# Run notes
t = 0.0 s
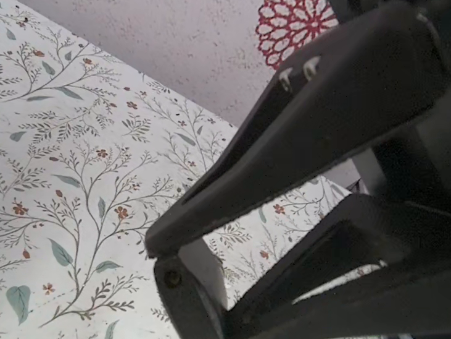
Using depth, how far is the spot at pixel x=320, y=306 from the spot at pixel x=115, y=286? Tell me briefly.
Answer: About 0.289 m apart.
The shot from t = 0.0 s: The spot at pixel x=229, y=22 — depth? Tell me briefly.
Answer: It's 0.696 m away.
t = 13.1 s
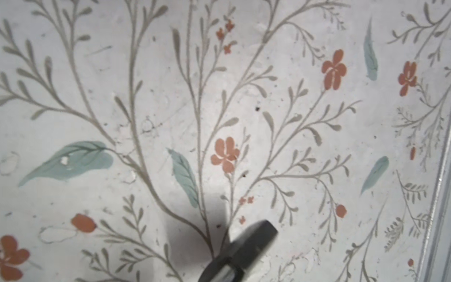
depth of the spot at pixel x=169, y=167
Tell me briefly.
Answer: About 0.103 m from the camera.
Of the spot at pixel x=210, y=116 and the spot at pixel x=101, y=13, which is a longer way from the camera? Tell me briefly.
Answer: The spot at pixel x=210, y=116 sits farther back.
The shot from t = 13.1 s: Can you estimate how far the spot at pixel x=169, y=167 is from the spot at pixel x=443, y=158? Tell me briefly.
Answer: Close to 0.217 m.
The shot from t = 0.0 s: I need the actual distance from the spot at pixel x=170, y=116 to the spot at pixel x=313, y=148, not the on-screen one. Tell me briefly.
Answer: Roughly 0.535 m in a straight line.
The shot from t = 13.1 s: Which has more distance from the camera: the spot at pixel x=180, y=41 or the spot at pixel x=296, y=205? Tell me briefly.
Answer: I think the spot at pixel x=296, y=205.
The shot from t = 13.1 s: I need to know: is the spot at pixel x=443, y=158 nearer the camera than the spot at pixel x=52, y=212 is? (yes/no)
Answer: No.
